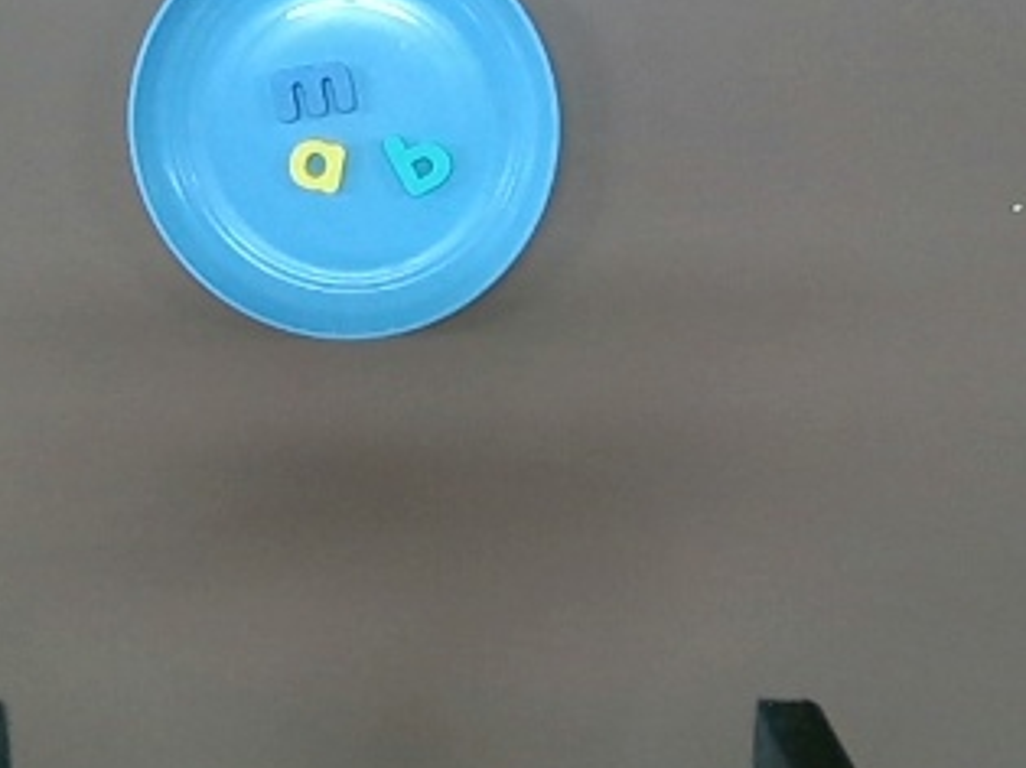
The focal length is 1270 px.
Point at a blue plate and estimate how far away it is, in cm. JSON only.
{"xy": [343, 92], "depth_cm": 59.4}
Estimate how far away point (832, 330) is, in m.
0.62
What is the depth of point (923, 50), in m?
0.60
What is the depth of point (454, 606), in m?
0.65
